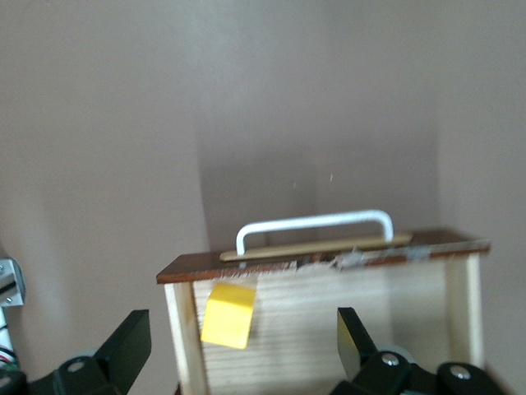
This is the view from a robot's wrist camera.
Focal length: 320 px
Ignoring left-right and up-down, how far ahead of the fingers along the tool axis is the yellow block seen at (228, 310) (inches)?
about 6.4 in
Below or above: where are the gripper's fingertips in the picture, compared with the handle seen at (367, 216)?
below
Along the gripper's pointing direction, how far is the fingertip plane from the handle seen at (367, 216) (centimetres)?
about 16.8 cm
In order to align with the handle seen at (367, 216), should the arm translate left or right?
right
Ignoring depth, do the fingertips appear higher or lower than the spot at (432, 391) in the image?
higher
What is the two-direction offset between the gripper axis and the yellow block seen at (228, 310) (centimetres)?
left 2.6 cm, then down 7.7 cm
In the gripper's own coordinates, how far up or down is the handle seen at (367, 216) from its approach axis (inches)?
up 0.9 in
